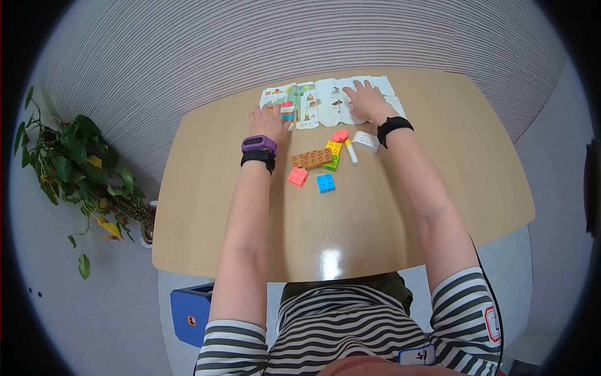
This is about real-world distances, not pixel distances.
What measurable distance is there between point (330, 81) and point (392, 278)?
0.574 meters

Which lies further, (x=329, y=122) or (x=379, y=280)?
(x=329, y=122)

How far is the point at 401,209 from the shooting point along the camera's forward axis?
0.357 meters

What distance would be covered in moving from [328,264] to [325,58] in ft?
1.889

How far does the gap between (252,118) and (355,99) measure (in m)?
0.231

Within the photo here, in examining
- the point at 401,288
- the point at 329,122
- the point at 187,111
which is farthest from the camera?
the point at 187,111

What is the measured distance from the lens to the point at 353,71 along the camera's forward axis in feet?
1.753

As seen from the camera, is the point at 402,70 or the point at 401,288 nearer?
the point at 401,288

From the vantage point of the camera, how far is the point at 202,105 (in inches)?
24.70

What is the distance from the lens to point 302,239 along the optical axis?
0.373 meters

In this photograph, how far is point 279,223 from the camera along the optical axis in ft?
1.300

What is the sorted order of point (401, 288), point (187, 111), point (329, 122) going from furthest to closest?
point (187, 111) > point (329, 122) > point (401, 288)

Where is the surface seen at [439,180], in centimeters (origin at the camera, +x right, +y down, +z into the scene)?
(18.4, -1.2, 21.5)

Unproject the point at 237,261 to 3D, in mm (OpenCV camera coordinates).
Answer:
(-86, 93, 227)

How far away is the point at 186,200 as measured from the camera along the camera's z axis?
1.533 ft

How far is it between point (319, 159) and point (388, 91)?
316 mm

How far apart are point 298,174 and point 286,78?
0.372 meters

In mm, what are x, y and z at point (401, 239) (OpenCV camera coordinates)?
(191, 99, 334)

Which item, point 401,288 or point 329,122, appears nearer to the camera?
point 401,288

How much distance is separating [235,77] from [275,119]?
1.040ft

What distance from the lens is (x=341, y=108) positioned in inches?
18.74

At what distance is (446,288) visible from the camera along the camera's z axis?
15.4cm

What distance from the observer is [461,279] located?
143mm
